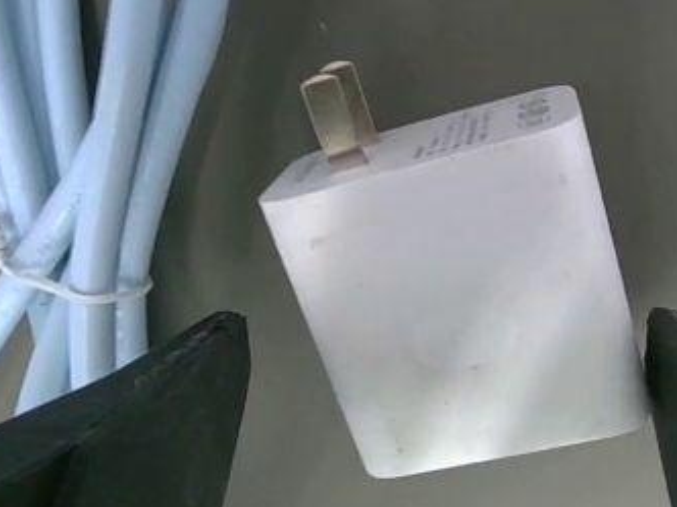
Straight-line range from the fingertips to the white adapter: 3.0 centimetres.
